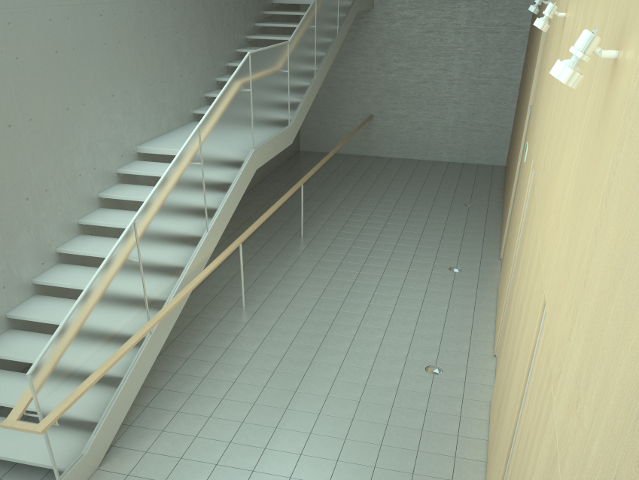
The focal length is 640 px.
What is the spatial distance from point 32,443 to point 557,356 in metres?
4.32

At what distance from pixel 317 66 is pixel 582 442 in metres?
9.74

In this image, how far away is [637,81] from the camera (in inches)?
82.9

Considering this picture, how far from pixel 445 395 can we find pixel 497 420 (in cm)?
134

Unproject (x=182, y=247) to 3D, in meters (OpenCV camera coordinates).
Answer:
(-1.34, 0.08, 6.49)

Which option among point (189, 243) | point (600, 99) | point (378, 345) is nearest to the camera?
point (600, 99)

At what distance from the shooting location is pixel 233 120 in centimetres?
765

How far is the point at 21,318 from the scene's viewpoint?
622 centimetres

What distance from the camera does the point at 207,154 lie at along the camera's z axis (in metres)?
6.99

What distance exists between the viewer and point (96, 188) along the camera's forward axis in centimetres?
782

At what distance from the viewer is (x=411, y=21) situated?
48.6 ft

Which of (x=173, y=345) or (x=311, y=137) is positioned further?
(x=311, y=137)

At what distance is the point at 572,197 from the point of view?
3.05 m

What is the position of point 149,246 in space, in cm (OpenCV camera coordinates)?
(-149, 6, 583)

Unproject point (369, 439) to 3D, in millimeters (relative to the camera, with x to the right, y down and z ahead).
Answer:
(451, 1718, 5440)

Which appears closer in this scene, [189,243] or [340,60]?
[189,243]

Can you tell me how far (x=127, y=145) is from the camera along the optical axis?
8.48 metres

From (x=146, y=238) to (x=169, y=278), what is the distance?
23.4 inches

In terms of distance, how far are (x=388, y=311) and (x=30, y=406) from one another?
14.1 feet

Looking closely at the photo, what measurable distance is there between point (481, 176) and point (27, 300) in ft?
33.1

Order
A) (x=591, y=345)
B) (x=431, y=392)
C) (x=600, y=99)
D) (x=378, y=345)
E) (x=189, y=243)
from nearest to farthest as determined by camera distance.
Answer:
1. (x=591, y=345)
2. (x=600, y=99)
3. (x=431, y=392)
4. (x=189, y=243)
5. (x=378, y=345)

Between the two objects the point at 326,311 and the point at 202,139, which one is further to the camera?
the point at 326,311

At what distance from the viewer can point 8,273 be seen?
6.32 meters
